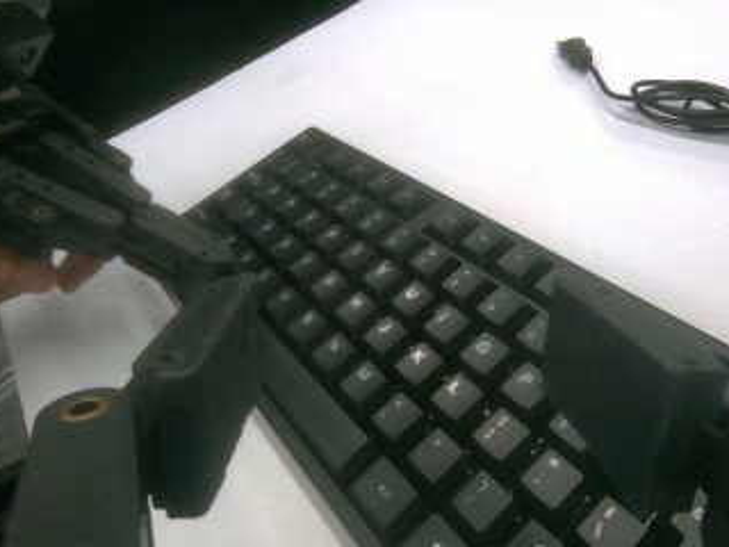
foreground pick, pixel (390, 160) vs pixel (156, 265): Pixel (156, 265).
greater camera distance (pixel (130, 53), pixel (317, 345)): Pixel (130, 53).
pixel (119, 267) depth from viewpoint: 29.3 cm.
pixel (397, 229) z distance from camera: 23.1 cm.
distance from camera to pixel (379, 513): 15.0 cm.
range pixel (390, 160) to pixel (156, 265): 15.7 cm.
